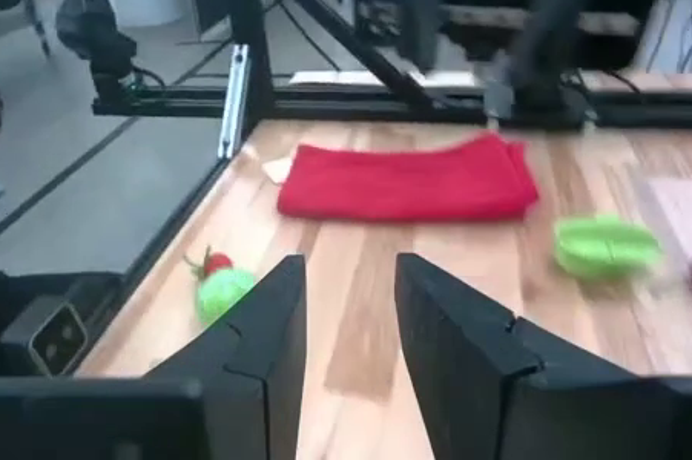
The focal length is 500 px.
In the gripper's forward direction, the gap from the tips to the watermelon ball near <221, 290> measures 8.8in.
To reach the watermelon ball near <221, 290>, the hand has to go left.
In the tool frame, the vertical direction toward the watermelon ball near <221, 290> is down.
